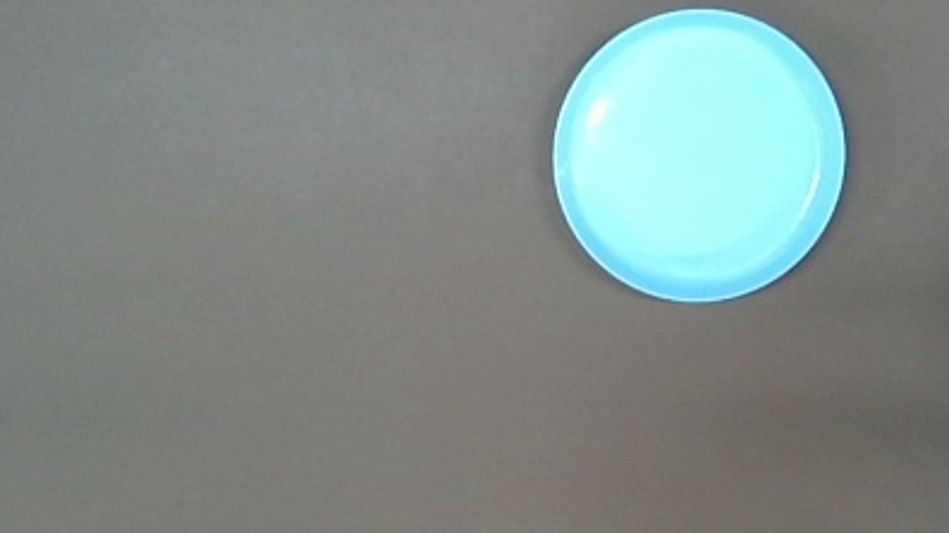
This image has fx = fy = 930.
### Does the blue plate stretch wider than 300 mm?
no

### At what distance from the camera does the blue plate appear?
around 604 mm

